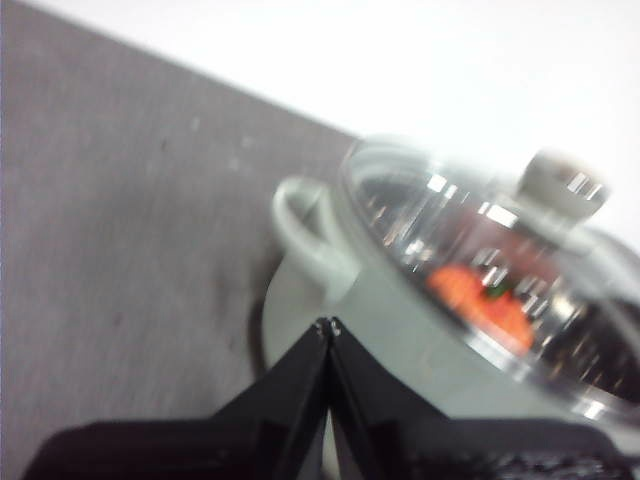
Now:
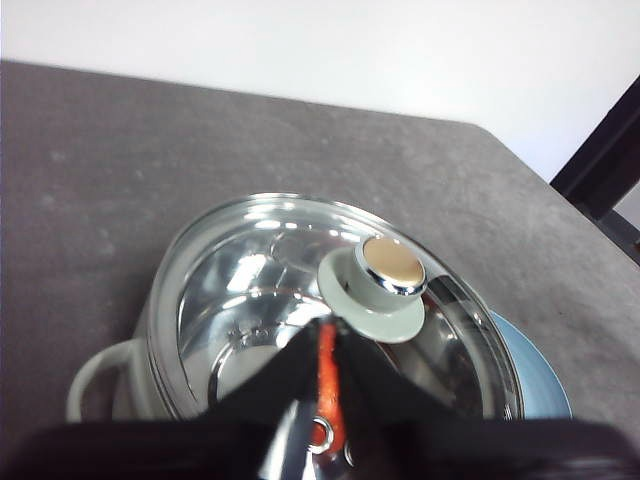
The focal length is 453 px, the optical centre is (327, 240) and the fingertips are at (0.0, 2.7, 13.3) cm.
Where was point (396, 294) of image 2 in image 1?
[578, 197]
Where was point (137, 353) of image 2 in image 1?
[325, 199]
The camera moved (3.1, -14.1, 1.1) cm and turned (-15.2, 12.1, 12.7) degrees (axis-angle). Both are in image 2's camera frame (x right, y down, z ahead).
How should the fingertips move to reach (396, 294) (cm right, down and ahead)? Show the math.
Same point in image 1: (578, 197)
Lens distortion: small
Corrected for the turn = (578, 197) rotated by (15.2, -12.1, -12.7) degrees = (450, 35)
Parallax in y = 35 - 294 = -259 px
Pixels from centre = 35 - 240 = -205 px
Depth = (focal length * move down - pixels from centre * move ahead) / parallax = (453 * (-14.1) - (-205) * 1.1) / (-259) = (-6387.3 - (-225.5)) / (-259) = -6161.8 / (-259) = 23.8 cm
Right of the camera = (x - centre x) * depth / focal length = (396 - 327) * 23.8 / 453 = 3.6 cm
Down from the camera = (y - centre y) * depth / focal length = (294 - 240) * 23.8 / 453 = 2.8 cm
Offset = (right, down, depth) - fingertips = (3.6, 2.8, 23.8) - (0.0, 2.7, 13.3) = (3.6, 0.1, 10.5) cm
Would closing now pinch that exact spot? no
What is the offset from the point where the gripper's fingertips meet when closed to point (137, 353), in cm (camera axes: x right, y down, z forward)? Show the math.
Same point in image 1: (325, 199)
Lens distortion: small
Corrected for the turn = (325, 199) rotated by (15.2, -12.1, -12.7) degrees = (201, 82)
Parallax in y = 82 - 353 = -271 px
Pixels from centre = 82 - 240 = -158 px
Depth = (focal length * move down - pixels from centre * move ahead) / parallax = (453 * (-14.1) - (-158) * 1.1) / (-271) = (-6387.3 - (-173.8)) / (-271) = -6213.5 / (-271) = 22.9 cm
Right of the camera = (x - centre x) * depth / focal length = (137 - 327) * 22.9 / 453 = -9.6 cm
Down from the camera = (y - centre y) * depth / focal length = (353 - 240) * 22.9 / 453 = 5.7 cm
Offset = (right, down, depth) - fingertips = (-9.6, 5.7, 22.9) - (0.0, 2.7, 13.3) = (-9.6, 3.0, 9.6) cm
Would closing now pinch that exact spot? no
